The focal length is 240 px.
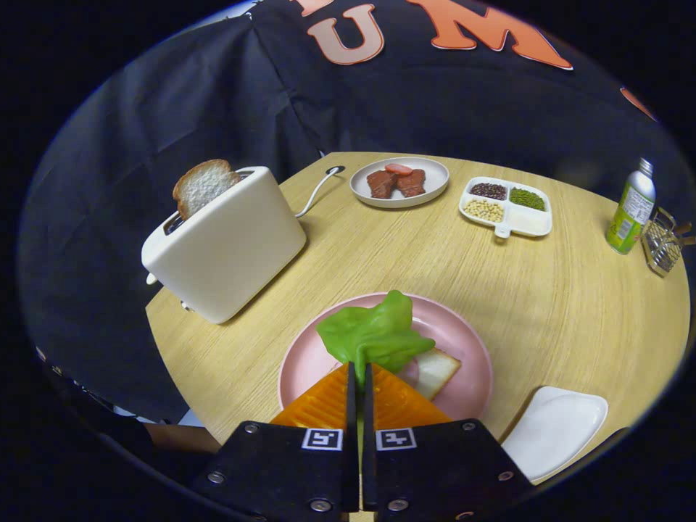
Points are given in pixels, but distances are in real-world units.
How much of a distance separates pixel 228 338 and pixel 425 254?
31.8cm

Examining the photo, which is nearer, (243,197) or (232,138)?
(243,197)

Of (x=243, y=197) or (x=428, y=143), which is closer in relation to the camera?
(x=243, y=197)

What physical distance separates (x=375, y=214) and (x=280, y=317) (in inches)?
10.10

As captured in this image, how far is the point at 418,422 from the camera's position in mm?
70

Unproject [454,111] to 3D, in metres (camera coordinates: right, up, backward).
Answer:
(0.281, 0.477, -0.477)

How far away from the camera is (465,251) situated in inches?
11.74

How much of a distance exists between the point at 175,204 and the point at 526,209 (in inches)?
41.17

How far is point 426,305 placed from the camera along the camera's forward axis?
0.737 ft

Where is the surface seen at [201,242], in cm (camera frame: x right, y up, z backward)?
(-17.3, 2.7, -24.3)

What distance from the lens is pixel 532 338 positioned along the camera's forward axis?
0.18m

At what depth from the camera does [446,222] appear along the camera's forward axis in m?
0.35

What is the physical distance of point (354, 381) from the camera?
112 mm

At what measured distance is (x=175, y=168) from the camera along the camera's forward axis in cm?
64.8

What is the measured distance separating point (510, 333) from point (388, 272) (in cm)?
17.8

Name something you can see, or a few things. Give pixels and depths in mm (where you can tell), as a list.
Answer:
- empty white tray (555,428)
- toaster (226,246): 271 mm
- bread (436,370): 176 mm
- leafy greens (374,335): 148 mm
- pink plate (471,377): 167 mm

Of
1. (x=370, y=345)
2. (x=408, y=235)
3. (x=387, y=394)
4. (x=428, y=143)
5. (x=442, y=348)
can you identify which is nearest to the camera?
(x=387, y=394)

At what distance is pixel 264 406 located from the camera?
214mm
